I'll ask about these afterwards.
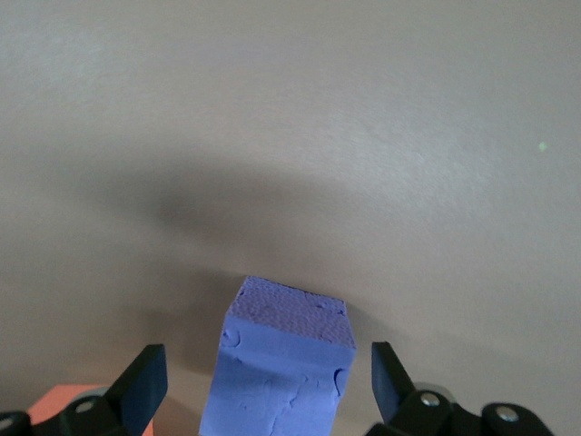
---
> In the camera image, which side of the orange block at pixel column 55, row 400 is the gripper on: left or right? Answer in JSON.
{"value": "right"}
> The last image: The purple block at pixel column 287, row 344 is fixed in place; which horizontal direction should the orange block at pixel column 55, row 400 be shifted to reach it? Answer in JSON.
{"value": "right"}
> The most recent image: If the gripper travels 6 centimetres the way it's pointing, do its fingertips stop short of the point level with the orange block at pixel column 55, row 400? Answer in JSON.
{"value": false}
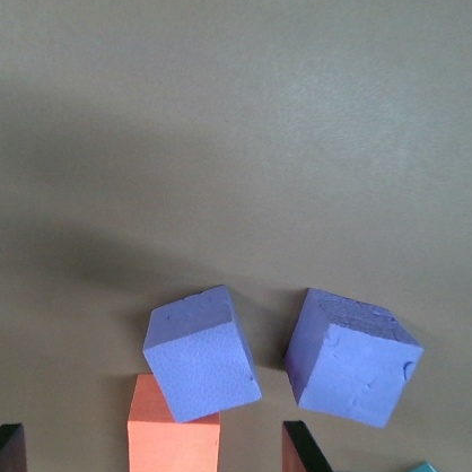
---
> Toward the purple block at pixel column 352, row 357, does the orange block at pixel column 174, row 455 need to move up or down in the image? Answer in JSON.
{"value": "up"}
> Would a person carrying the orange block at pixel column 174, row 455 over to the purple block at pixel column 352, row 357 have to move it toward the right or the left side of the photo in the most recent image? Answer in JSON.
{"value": "right"}
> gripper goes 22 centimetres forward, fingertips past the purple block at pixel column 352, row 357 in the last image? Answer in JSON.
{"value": true}
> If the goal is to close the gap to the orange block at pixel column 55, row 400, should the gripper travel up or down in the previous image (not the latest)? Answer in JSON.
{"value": "down"}
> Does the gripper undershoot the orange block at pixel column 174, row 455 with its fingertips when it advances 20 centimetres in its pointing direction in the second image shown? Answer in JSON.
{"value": false}
